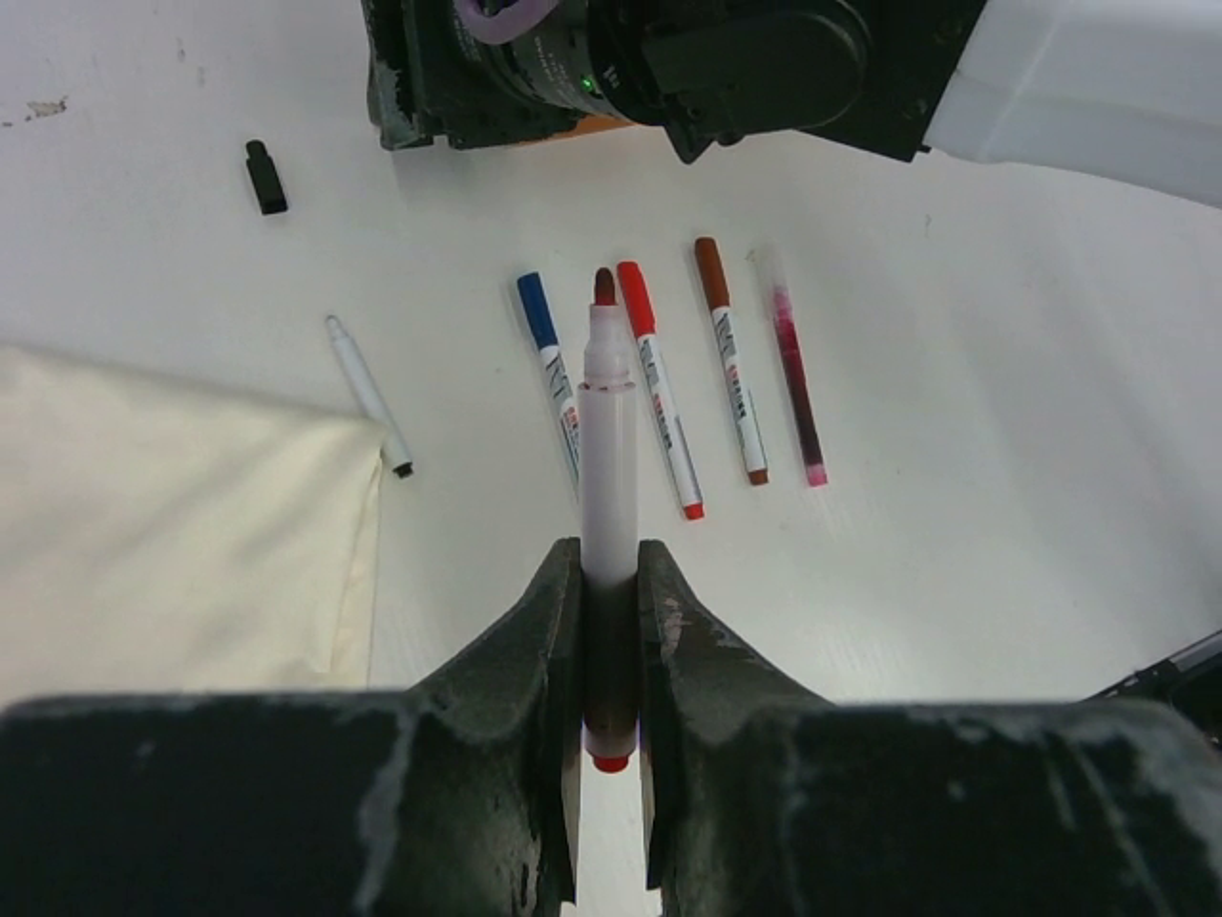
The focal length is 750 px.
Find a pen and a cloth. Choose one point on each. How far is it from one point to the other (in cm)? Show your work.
Pen: pixel (346, 348), depth ≈ 34.5 cm
Cloth: pixel (188, 526), depth ≈ 30.3 cm
Gap across the image ≈ 9.3 cm
Depth gap = 34.5 - 30.3 = 4.2 cm
Straight-line distance = sqrt(gap across the image^2 + depth gap^2) = sqrt(9.3^2 + 4.2^2) = 10.2 cm
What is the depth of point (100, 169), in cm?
33.5
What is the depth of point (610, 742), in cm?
12.2
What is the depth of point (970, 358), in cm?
46.5
